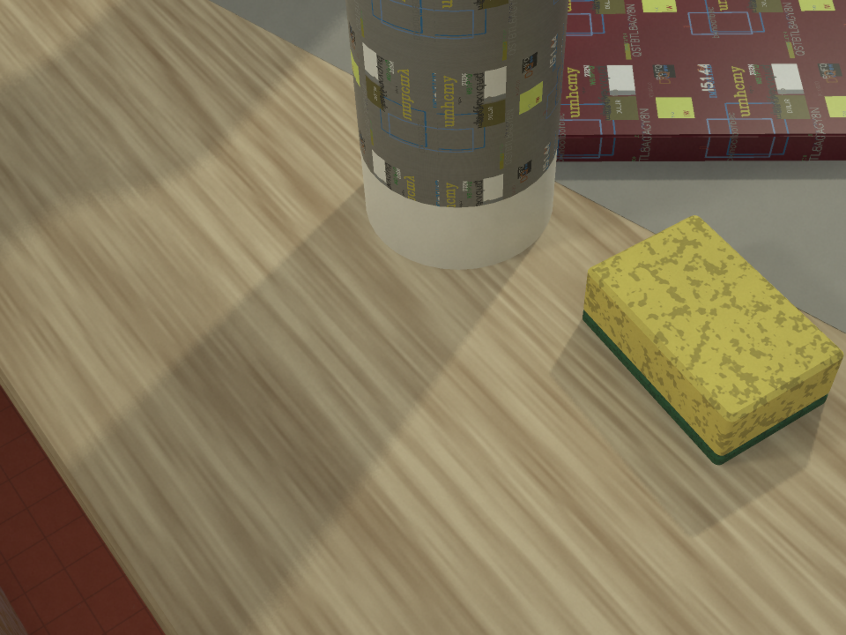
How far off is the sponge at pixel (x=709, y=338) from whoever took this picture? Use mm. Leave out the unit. 471
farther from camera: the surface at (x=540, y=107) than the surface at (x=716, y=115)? no
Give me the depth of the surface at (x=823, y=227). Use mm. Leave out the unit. 550
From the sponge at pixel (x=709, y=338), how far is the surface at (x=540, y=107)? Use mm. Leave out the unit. 114
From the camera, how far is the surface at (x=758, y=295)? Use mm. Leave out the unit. 484
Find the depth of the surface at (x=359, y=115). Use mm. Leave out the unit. 509
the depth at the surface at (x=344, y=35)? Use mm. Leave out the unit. 646
